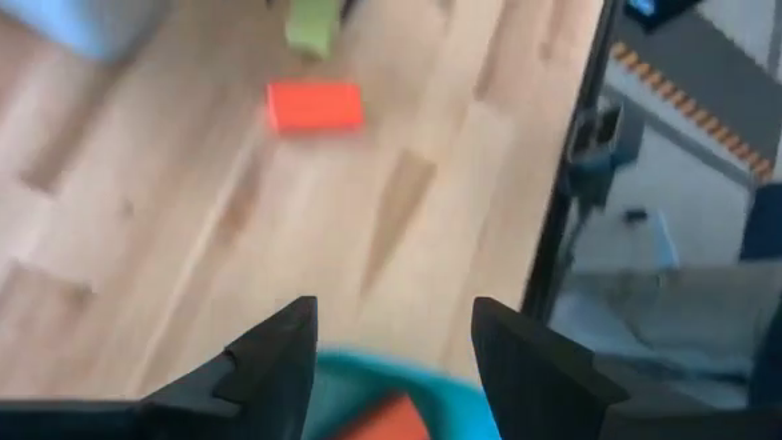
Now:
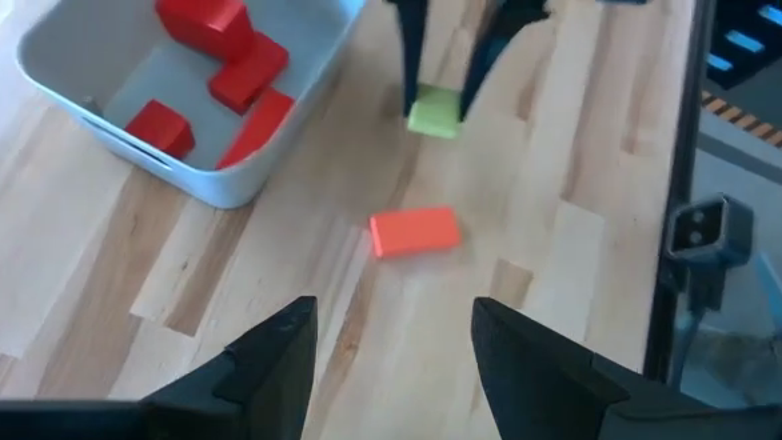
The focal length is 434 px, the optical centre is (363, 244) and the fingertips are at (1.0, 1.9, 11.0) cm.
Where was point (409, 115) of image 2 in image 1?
out of view
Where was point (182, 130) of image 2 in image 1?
out of view
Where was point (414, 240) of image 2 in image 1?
[315, 117]
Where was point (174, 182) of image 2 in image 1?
[23, 17]
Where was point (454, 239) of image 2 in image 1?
[358, 121]
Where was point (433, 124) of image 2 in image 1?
out of view
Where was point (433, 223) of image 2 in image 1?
[334, 97]
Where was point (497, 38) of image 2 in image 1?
out of view
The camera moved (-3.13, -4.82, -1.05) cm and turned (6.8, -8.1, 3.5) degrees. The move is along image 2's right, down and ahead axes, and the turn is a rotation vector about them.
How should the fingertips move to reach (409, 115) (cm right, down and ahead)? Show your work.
Match in image 1: out of view, so can't triangulate
Estimated depth ≈ 27.7 cm
Right of the camera = (x - centre x) * depth / focal length = (409 - 363) * 27.7 / 434 = 2.9 cm
Down from the camera = (y - centre y) * depth / focal length = (115 - 244) * 27.7 / 434 = -8.2 cm
From the fingertips = (right, down, depth) - fingertips = (2.9, -8.2, 27.7) - (1.0, 1.9, 11.0) = (1.9, -10.1, 16.7) cm
If I closed now, would that point be between the fingertips? no
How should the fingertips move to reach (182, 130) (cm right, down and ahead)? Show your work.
Match in image 1: out of view, so can't triangulate
Estimated depth ≈ 28.1 cm
Right of the camera = (x - centre x) * depth / focal length = (182 - 363) * 28.1 / 434 = -11.7 cm
Down from the camera = (y - centre y) * depth / focal length = (130 - 244) * 28.1 / 434 = -7.4 cm
From the fingertips = (right, down, depth) - fingertips = (-11.7, -7.4, 28.1) - (1.0, 1.9, 11.0) = (-12.7, -9.3, 17.1) cm
If I closed now, would that point be between the fingertips? no
